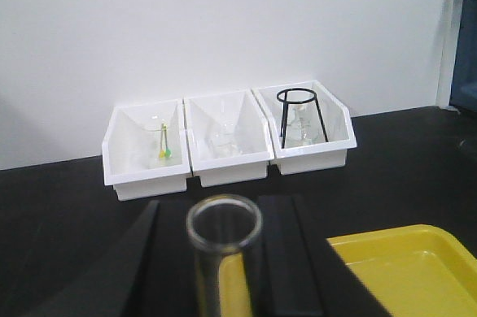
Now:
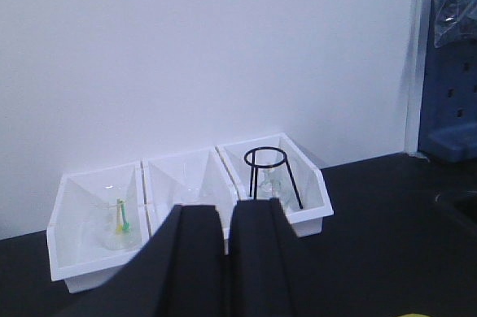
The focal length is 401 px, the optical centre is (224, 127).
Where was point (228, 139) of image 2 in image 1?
[263, 83]
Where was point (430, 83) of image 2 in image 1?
[465, 36]
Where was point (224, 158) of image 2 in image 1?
[258, 98]
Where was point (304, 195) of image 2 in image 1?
[331, 134]
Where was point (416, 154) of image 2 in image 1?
[447, 107]
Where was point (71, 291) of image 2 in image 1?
[120, 198]
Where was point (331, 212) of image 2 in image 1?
[355, 145]
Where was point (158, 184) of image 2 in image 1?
[197, 120]
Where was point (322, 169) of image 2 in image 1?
[352, 115]
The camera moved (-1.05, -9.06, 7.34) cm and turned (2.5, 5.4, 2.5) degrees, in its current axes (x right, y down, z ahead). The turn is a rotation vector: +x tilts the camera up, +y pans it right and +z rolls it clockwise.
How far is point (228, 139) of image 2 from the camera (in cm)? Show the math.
Match in image 1: (263, 83)
Lens distortion: small
Without the rotation = (263, 83) rotated by (-2.5, -5.4, -2.5) degrees = (223, 100)
Parallax in y = 100 - 139 = -39 px
Pixels from centre = 100 - 127 = -27 px
Depth = (focal length * move down - pixels from centre * move ahead) / parallax = (401 * (-9.06) - (-27) * 7.34) / (-39) = (-3633.06 - (-198.18)) / (-39) = -3434.88 / (-39) = 88.1 cm
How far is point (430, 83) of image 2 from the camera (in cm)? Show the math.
Match in image 1: (465, 36)
Lens distortion: small
Without the rotation = (465, 36) rotated by (-2.5, -5.4, -2.5) degrees = (411, 49)
Parallax in y = 49 - 83 = -34 px
Pixels from centre = 49 - 127 = -78 px
Depth = (focal length * move down - pixels from centre * move ahead) / parallax = (401 * (-9.06) - (-78) * 7.34) / (-34) = (-3633.06 - (-572.52)) / (-34) = -3060.54 / (-34) = 90.0 cm
